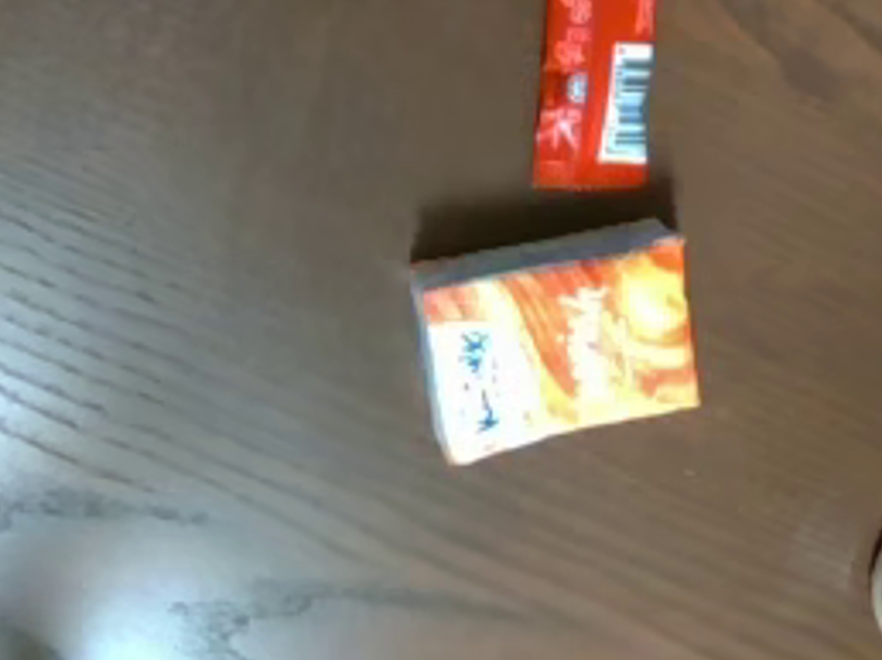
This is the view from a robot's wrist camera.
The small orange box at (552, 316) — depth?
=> Approx. 0.294 meters
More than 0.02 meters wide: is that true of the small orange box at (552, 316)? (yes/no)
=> Yes
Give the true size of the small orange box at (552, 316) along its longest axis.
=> Approx. 0.073 meters
